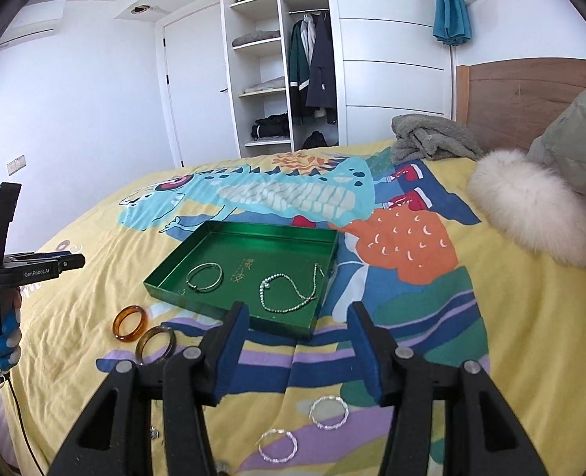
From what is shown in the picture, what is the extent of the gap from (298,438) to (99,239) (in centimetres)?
76.9

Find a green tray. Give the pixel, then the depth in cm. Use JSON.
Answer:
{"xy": [170, 271], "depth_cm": 42.3}

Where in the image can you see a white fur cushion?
(533, 213)

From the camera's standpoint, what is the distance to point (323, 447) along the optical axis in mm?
165

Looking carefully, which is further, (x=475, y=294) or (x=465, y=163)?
(x=465, y=163)

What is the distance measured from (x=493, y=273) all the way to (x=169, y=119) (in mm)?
2823

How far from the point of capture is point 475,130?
798mm

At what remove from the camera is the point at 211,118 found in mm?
2055

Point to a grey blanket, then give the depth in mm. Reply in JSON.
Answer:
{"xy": [431, 138], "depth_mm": 573}

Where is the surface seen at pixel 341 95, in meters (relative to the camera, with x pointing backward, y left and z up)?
(-1.251, -0.283, 0.859)

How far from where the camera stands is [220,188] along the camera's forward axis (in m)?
0.78

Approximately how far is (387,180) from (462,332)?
0.53 meters

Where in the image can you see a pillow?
(581, 134)

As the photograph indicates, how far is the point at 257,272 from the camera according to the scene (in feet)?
1.33

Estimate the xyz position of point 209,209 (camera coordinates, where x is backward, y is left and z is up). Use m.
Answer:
(-0.646, 0.235, 0.080)

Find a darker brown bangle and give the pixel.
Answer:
[157,345]

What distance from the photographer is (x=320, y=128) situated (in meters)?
1.68

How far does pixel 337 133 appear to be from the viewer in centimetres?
165.4

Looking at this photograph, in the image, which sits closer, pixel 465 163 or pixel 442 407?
pixel 442 407

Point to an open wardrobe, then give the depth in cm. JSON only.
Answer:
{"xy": [286, 68], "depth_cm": 128.5}

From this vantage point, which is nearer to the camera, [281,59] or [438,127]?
[438,127]

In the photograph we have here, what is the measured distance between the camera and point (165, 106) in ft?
6.75

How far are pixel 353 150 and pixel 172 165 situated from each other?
2165 millimetres
